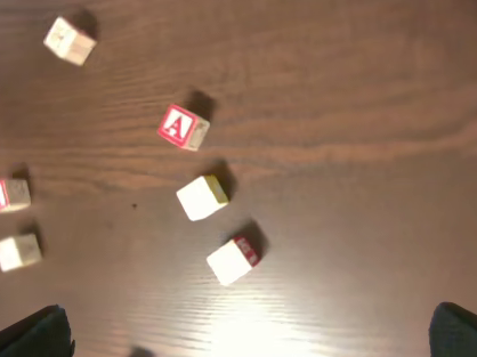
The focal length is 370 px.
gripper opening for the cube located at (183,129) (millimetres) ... 41
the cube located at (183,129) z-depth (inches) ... 12.9
